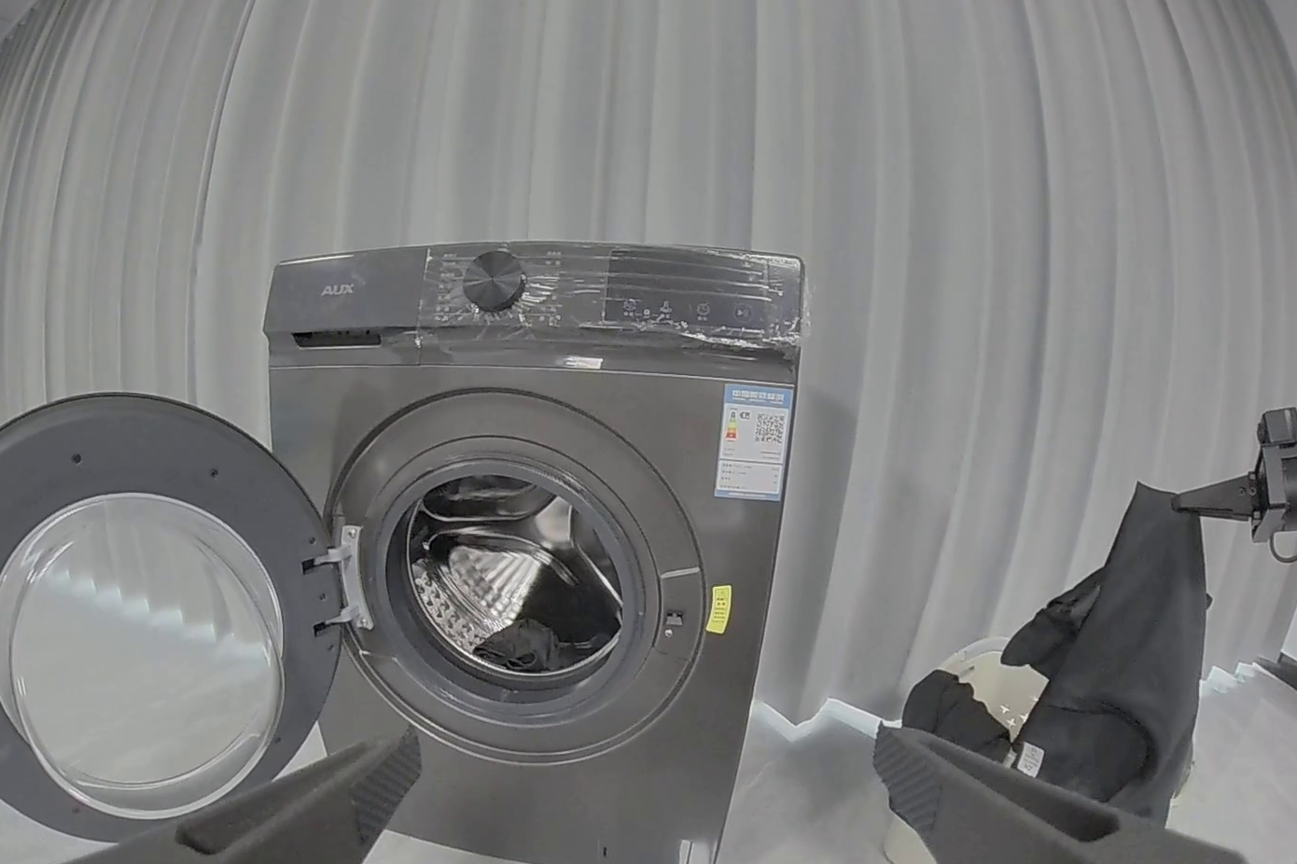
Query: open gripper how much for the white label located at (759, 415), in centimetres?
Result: around 6.8 centimetres
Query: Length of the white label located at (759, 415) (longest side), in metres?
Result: around 0.110 metres
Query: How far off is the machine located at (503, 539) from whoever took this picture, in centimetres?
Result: around 80.8 centimetres
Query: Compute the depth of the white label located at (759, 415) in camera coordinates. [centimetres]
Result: around 45.4 centimetres
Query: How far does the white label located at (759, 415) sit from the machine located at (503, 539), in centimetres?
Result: around 51.7 centimetres
